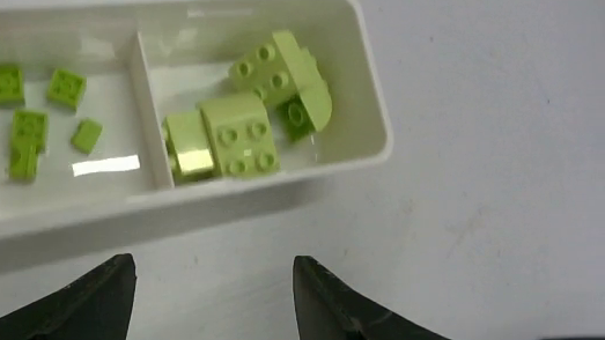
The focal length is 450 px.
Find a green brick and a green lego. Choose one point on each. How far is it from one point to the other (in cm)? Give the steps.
Green brick: pixel (5, 81), depth ~ 22.4 cm
Green lego: pixel (66, 88), depth ~ 23.5 cm
Gap across the image ~ 2.7 cm
Depth gap = 23.5 - 22.4 = 1.1 cm
Distance = sqrt(gap across the image**2 + depth gap**2) = sqrt(2.7**2 + 1.1**2) = 2.9 cm
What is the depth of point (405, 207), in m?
0.314
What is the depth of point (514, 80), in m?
0.365
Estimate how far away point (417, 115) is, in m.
0.328
